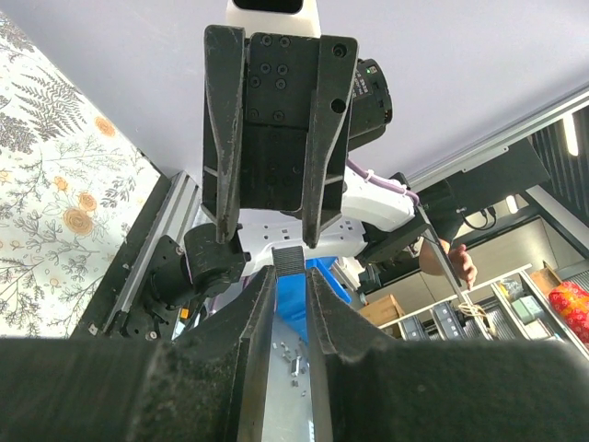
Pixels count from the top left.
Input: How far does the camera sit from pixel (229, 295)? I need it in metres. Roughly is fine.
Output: Pixel (229, 295) sits about 0.70 metres away.
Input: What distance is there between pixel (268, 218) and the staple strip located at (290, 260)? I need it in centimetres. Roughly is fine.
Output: 36 centimetres or so.
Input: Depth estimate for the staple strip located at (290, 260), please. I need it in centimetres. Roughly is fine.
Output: About 15 centimetres from the camera.
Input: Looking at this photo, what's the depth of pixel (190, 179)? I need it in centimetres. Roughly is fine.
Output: Around 77 centimetres.
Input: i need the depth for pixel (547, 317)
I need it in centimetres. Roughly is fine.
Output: It's roughly 326 centimetres from the lens.
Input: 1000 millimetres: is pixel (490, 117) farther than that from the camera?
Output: No.
